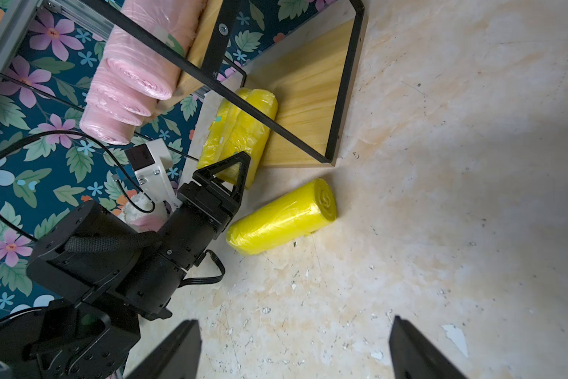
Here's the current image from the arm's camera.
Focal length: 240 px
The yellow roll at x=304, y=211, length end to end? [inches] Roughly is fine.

Based on the photo, the length of the yellow roll at x=304, y=211 is estimated at 5 inches.

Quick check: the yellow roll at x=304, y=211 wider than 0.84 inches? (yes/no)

Yes

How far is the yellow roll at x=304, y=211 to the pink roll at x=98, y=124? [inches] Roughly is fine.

The distance of the yellow roll at x=304, y=211 from the pink roll at x=98, y=124 is about 10 inches.

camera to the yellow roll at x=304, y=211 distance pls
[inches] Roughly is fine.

The yellow roll at x=304, y=211 appears at a camera distance of 10 inches.

